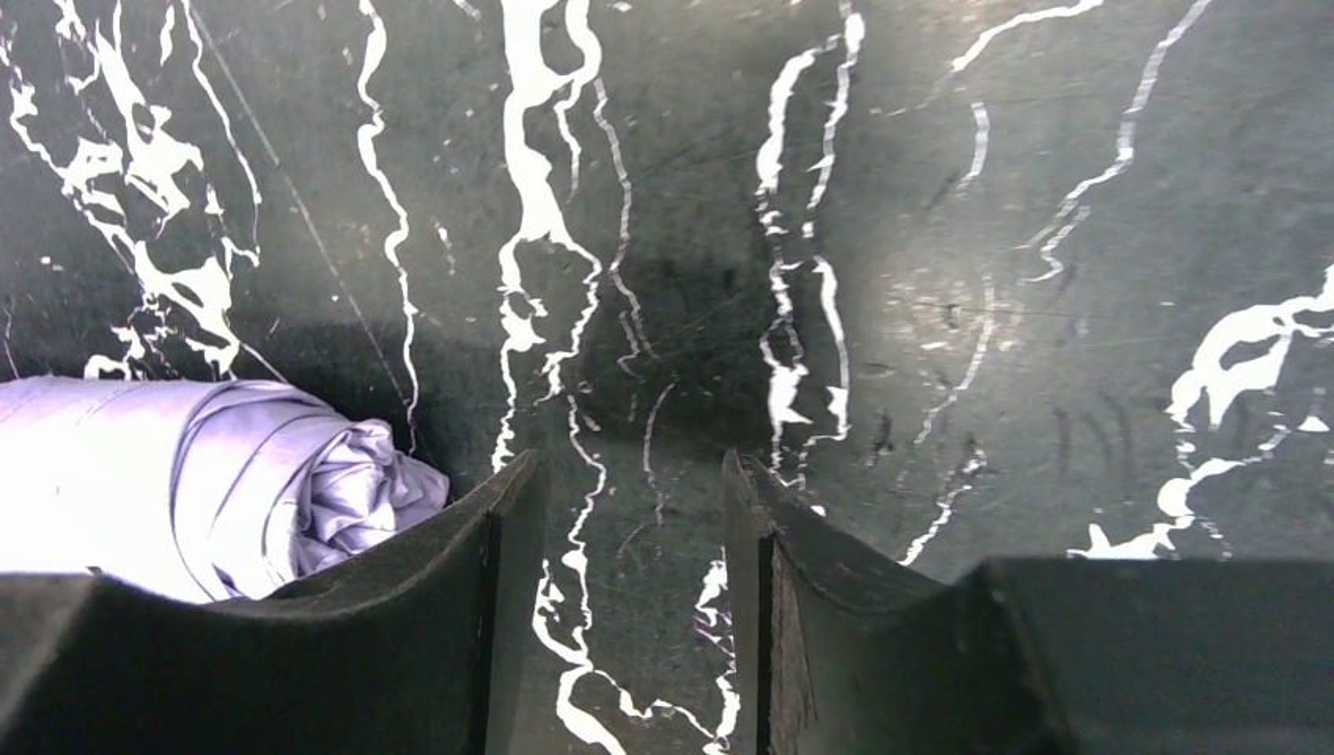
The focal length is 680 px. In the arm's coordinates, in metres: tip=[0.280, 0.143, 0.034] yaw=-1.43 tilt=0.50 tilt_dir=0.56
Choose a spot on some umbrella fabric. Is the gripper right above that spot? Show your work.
Umbrella fabric: at (206, 488)
Spot straight below the gripper: (655, 418)
Offset right in the picture ~ -0.093 m
Offset up in the picture ~ -0.006 m
Picture right, in the arm's axes = (cos(yaw), sin(yaw)) = (cos(-1.43), sin(-1.43)) = (0.140, -0.990)
Picture up, in the arm's axes = (-sin(yaw), cos(yaw)) = (0.990, 0.140)
Move = offset right * picture right + offset up * picture up = -0.093 * (0.140, -0.990) + (-0.006) * (0.990, 0.140) = (-0.019, 0.091) m
Goal = tip + move = (0.280, 0.143) + (-0.019, 0.091) = (0.261, 0.234) m
Length of the move = sqrt((-0.019)**2 + 0.091**2) = 0.093 m
Lined up (within 0.02 m)? 0.093 >= 0.02, so no
